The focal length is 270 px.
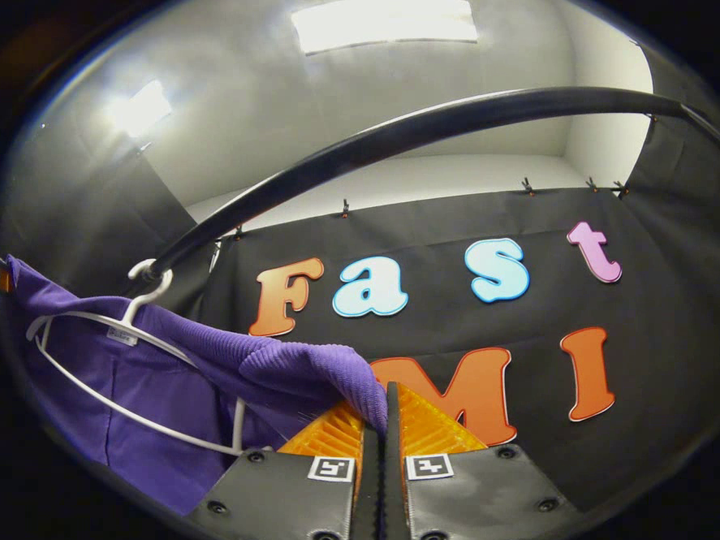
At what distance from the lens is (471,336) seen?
1.933 feet

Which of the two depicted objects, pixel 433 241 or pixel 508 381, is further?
pixel 433 241

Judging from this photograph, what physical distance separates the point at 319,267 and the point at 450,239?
436 mm

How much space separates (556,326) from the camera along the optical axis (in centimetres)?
52.6

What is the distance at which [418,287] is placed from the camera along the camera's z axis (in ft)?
2.367

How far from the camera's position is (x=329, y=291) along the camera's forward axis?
31.14 inches

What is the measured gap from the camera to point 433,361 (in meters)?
0.586

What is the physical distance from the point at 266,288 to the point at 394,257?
1.465 feet

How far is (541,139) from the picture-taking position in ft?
4.901

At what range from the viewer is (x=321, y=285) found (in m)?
0.812

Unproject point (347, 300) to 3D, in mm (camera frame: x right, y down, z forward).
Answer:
(-36, 102, 755)

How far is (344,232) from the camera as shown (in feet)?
3.041

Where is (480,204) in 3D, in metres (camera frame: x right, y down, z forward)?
(0.429, -0.270, 0.842)

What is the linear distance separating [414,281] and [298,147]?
55.29 inches

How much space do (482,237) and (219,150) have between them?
5.870 feet

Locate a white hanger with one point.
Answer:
(124, 354)

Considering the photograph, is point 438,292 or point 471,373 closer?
point 471,373

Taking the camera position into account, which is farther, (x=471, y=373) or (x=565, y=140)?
(x=565, y=140)
